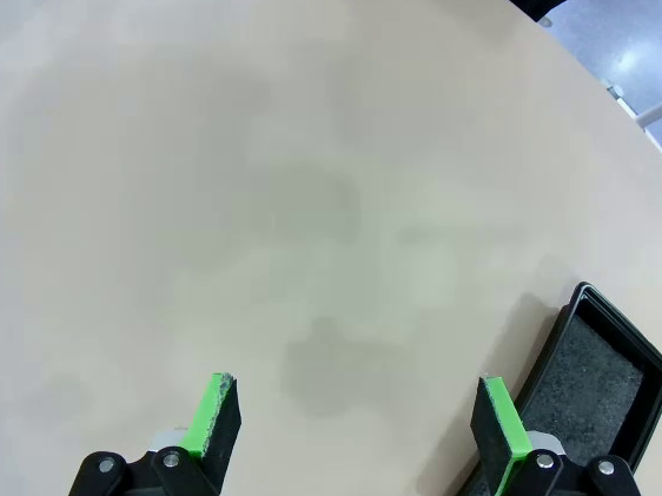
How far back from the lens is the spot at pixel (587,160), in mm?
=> around 302 mm
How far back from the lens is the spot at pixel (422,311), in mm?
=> around 261 mm
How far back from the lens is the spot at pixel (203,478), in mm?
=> around 81 mm
